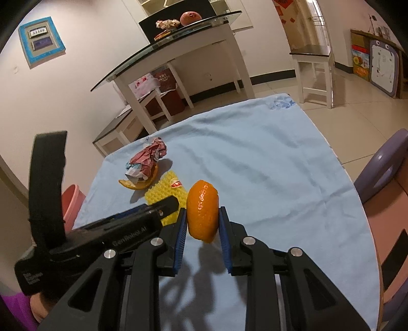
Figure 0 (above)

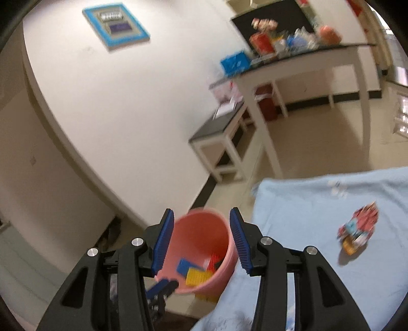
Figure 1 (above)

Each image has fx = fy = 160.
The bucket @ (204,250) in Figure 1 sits 46.4 cm from the camera.
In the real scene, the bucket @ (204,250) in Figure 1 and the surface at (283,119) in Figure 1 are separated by 166.8 cm, point to point.
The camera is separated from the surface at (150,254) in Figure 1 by 7.1 cm.
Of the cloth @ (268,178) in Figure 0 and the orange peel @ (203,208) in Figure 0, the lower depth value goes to the orange peel.
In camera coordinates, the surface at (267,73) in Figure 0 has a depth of 152.6 cm.
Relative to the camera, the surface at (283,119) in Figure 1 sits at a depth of 155.3 cm.
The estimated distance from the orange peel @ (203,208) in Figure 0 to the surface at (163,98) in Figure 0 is 188.3 cm.
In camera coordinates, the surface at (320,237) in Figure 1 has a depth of 21.1 cm.
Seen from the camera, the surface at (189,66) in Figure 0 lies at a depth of 154.0 cm.
